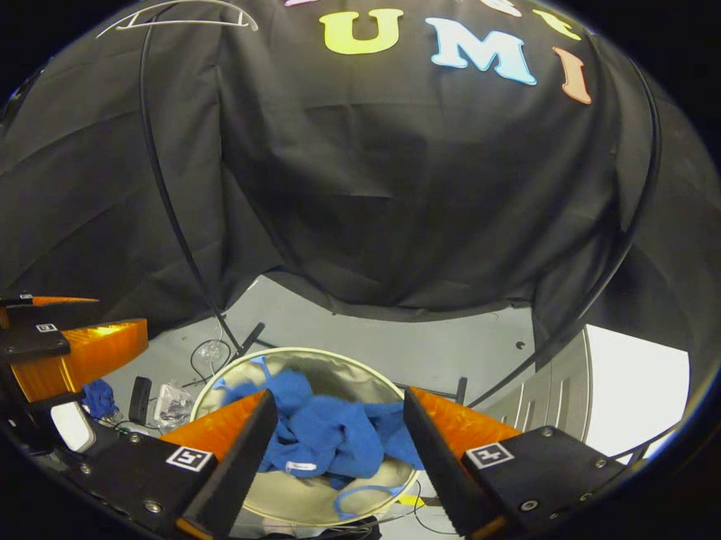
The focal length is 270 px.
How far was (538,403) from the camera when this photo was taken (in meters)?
0.37

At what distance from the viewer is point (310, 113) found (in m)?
0.69

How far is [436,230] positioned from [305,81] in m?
0.73

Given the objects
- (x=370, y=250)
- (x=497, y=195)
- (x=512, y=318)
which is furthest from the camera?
(x=512, y=318)

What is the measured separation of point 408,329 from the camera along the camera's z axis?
1128mm

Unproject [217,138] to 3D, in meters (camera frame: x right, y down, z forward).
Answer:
(-0.539, -0.586, 0.789)

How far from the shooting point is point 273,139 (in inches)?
29.99

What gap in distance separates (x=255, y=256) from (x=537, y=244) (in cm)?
118.4

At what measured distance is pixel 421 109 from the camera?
0.63 meters

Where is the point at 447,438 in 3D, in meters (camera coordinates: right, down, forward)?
(0.038, 0.079, 0.085)

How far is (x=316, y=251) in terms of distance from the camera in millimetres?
985

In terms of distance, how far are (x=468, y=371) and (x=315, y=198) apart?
97.5 cm

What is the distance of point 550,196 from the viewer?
748 mm

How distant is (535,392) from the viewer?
1.332 ft

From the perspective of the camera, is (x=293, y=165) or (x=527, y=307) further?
(x=527, y=307)

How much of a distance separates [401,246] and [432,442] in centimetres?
86.6

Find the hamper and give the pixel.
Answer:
(238, 376)

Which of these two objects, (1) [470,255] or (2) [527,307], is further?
(2) [527,307]
